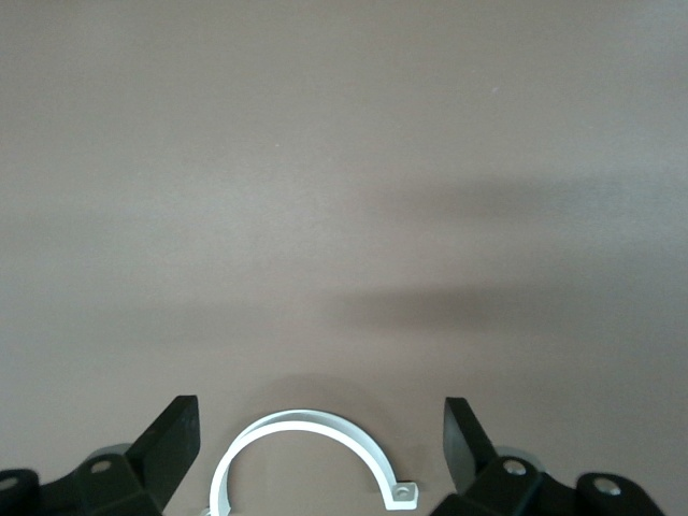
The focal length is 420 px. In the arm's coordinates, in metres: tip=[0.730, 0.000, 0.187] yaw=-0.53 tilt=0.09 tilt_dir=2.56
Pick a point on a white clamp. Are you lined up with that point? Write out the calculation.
White clamp: pixel (299, 426)
Where the gripper would land: (355, 317)
Error right in the image ≈ -0.047 m
Error up in the image ≈ -0.088 m
Image right, in the arm's axes = (cos(yaw), sin(yaw)) = (cos(-0.53), sin(-0.53)) = (0.863, -0.506)
Image up, in the arm's axes = (-sin(yaw), cos(yaw)) = (0.506, 0.863)
Move = error right × image right + error up × image up = -0.047 × (0.863, -0.506) + (-0.088) × (0.506, 0.863) = (-0.085, -0.052) m
Goal = tip + move = (0.730, 0.000) + (-0.085, -0.052) = (0.645, -0.052) m
Length of the move = √((-0.085)² + (-0.052)²) = 0.100 m
Lined up (within 0.02 m)? 0.100 ≥ 0.02, so no
